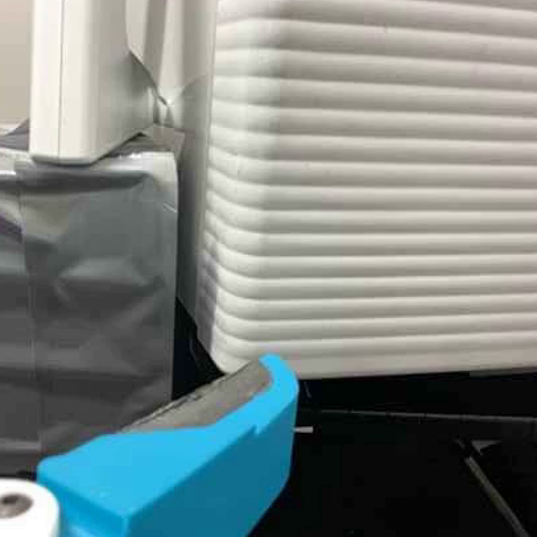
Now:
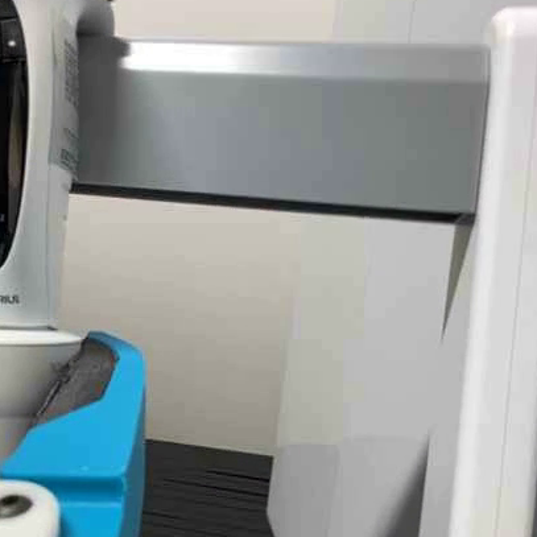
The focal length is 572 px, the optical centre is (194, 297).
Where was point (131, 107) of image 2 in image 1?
out of view
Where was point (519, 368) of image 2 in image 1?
out of view
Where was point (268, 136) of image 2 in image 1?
out of view
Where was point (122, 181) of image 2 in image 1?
out of view
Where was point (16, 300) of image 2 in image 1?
out of view
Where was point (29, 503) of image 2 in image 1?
on the gripper
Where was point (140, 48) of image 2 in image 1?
out of view
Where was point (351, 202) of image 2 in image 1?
out of view
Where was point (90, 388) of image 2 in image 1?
on the gripper
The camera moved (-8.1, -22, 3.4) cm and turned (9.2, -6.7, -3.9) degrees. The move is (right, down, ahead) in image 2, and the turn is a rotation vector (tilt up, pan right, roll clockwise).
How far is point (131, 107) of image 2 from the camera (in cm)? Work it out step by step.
Same point in image 1: out of view, so can't triangulate
Depth ≈ 18.1 cm
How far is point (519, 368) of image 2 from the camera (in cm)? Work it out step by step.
Same point in image 1: out of view, so can't triangulate
Depth ≈ 15.3 cm
